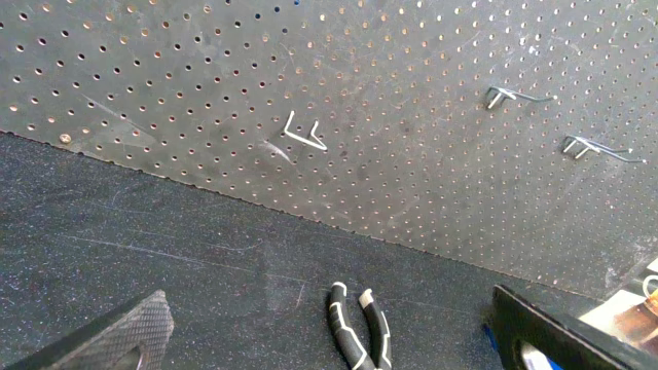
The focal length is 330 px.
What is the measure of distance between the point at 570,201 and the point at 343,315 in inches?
16.61

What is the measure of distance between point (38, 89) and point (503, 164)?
0.50 metres

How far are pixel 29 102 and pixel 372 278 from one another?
1.205 ft

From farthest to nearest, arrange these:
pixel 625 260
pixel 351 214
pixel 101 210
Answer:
pixel 625 260, pixel 351 214, pixel 101 210

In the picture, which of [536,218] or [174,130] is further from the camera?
[536,218]

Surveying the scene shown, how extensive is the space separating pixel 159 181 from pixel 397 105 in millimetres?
259

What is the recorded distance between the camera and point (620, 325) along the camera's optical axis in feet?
2.12

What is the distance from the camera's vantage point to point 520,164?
438mm

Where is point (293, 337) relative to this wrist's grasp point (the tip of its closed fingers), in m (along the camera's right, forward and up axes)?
(-0.023, 0.173, -0.087)

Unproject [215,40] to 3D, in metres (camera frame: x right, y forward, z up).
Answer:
(-0.092, 0.286, 0.125)

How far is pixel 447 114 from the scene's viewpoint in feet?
1.23

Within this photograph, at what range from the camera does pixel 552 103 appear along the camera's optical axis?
0.40 m

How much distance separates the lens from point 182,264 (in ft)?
0.89

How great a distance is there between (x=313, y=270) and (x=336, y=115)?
0.16 meters

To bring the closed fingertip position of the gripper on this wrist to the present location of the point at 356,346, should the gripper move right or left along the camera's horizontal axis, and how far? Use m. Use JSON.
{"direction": "right", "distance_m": 0.028}

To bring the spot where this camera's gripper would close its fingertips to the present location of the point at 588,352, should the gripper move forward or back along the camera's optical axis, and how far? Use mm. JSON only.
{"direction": "back", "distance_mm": 37}

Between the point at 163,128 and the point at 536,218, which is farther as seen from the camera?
the point at 536,218

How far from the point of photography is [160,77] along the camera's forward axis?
0.958 feet

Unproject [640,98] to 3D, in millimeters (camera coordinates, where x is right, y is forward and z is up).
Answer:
(406, 423, 112)

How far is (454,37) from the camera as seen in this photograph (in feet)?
1.09

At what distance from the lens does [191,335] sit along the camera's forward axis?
0.755 feet

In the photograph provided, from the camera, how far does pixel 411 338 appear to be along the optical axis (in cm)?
33.5

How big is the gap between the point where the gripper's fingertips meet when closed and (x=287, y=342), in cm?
18.9

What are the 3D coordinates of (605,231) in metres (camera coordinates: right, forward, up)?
(0.484, 0.564, -0.078)

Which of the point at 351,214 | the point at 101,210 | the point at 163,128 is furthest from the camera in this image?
the point at 351,214

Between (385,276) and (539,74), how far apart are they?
0.950 feet

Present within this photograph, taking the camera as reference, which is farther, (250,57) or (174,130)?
(174,130)
